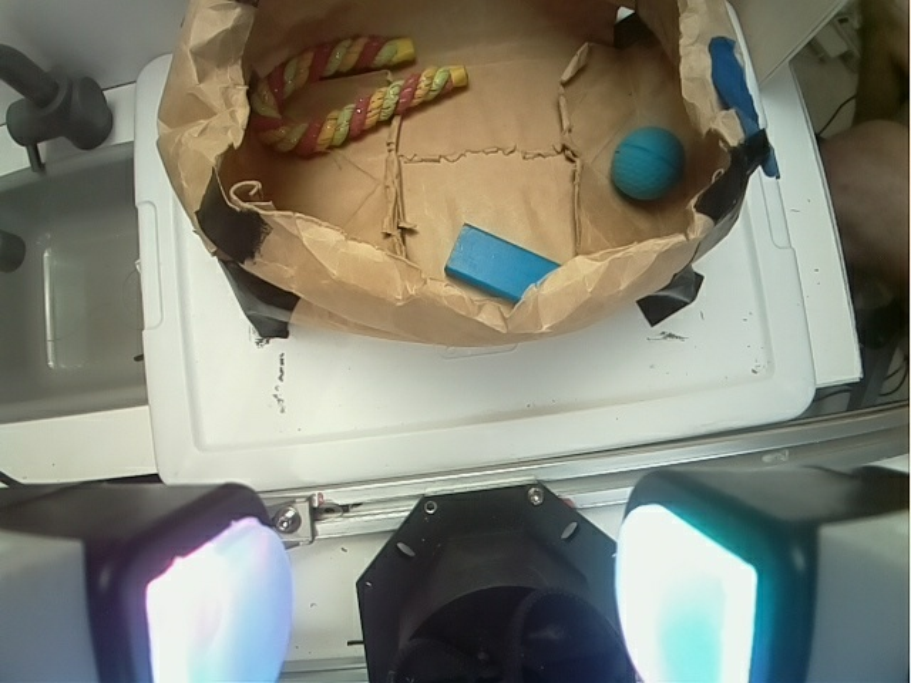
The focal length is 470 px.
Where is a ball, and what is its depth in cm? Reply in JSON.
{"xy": [648, 160], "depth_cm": 25.2}
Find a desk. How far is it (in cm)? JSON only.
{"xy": [469, 406], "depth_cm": 28.0}
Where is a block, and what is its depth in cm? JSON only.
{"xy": [498, 265], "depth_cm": 27.0}
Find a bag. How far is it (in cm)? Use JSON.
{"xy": [199, 121], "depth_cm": 19.1}
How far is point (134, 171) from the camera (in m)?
0.34
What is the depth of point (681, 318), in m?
0.28
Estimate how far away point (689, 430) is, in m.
0.28
